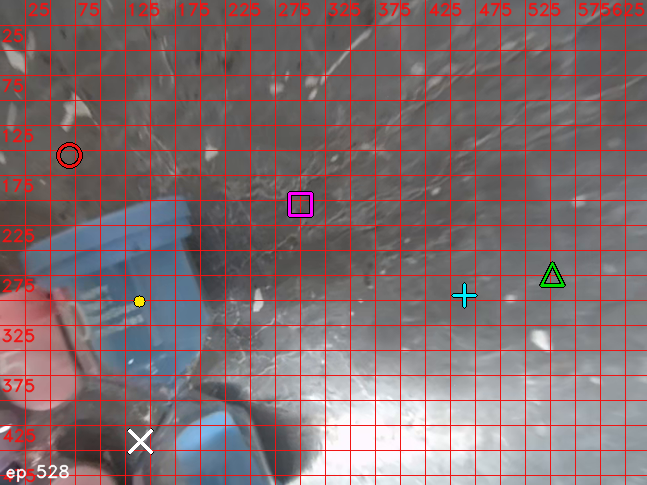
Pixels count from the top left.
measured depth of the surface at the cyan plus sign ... 134 mm.
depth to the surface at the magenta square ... 136 mm.
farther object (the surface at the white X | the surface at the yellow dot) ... The surface at the white X.
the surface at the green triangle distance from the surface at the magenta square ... 75 mm.
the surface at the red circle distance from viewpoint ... 143 mm.
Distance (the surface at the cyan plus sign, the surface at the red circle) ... 131 mm.
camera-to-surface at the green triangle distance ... 130 mm.
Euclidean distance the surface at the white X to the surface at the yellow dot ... 68 mm.
